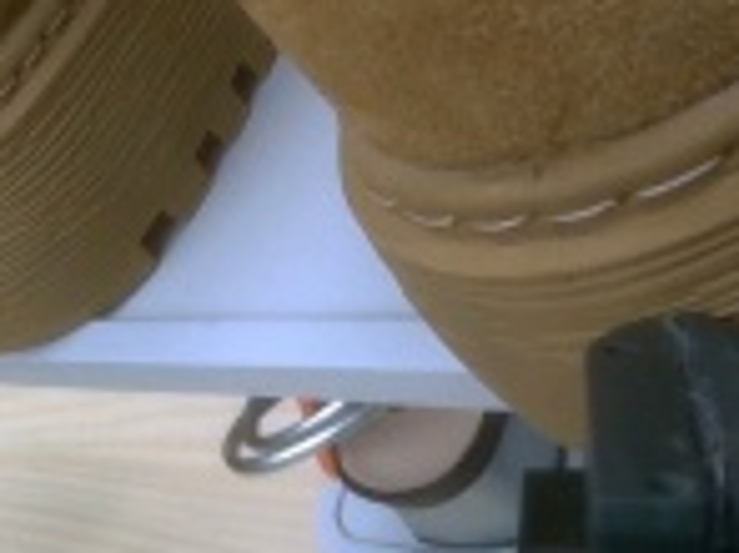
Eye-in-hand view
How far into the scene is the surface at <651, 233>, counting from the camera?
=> about 4.3 inches
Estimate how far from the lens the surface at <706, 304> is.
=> about 4.2 inches
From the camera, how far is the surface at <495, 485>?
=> about 12.1 inches
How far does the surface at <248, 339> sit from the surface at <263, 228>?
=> about 1.1 inches
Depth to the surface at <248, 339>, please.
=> about 7.9 inches
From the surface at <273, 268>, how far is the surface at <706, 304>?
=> about 4.5 inches
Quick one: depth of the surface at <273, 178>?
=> about 8.9 inches
